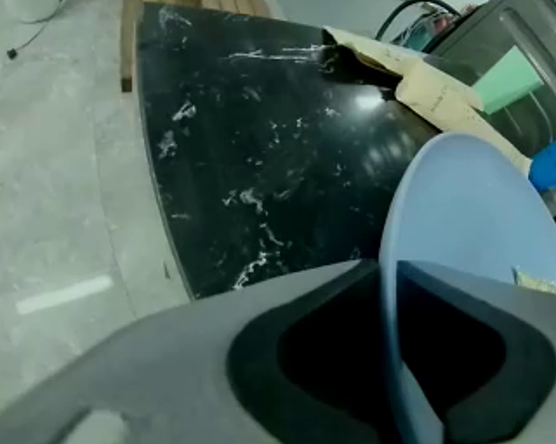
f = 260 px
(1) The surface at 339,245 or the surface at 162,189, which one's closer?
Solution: the surface at 162,189
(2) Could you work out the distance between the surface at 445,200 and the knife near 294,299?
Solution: no knife in view
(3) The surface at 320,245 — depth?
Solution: 11.8 cm
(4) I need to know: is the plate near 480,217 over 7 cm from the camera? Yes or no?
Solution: yes
